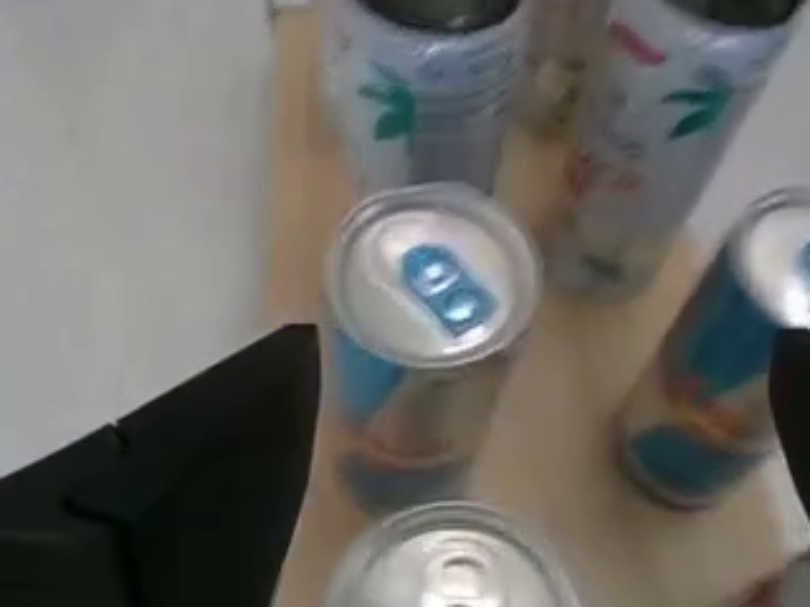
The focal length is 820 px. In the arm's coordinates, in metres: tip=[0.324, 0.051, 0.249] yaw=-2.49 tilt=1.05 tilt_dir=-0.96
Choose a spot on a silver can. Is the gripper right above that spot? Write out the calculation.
Silver can: pixel (454, 598)
Spot straight below the gripper: (494, 569)
Gap right in the picture ~ -0.008 m
Gap up in the picture ~ -0.006 m
Picture right, in the arm's axes = (cos(yaw), sin(yaw)) = (cos(-2.49), sin(-2.49)) = (-0.795, -0.606)
Picture up, in the arm's axes = (-sin(yaw), cos(yaw)) = (0.606, -0.795)
Move = gap right * picture right + gap up * picture up = -0.008 * (-0.795, -0.606) + (-0.006) * (0.606, -0.795) = (0.003, 0.010) m
New position = tip + move = (0.324, 0.051) + (0.003, 0.010) = (0.327, 0.061) m
Length of the move = sqrt(0.003**2 + 0.010**2) = 0.010 m
Lined up (within 0.02 m)? 0.010 < 0.02, so yes
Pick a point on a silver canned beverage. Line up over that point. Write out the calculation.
Silver canned beverage: pixel (808, 269)
Spot straight below the gripper: (494, 569)
Gap right in the picture ~ 0.085 m
Gap up in the picture ~ 0.076 m
Picture right, in the arm's axes = (cos(yaw), sin(yaw)) = (cos(-2.49), sin(-2.49)) = (-0.795, -0.606)
Picture up, in the arm's axes = (-sin(yaw), cos(yaw)) = (0.606, -0.795)
Move = gap right * picture right + gap up * picture up = 0.085 * (-0.795, -0.606) + 0.076 * (0.606, -0.795) = (-0.022, -0.112) m
New position = tip + move = (0.324, 0.051) + (-0.022, -0.112) = (0.302, -0.061) m
Length of the move = sqrt((-0.022)**2 + (-0.112)**2) = 0.114 m
Lined up before moving (within 0.02 m)? 0.114 >= 0.02, so no
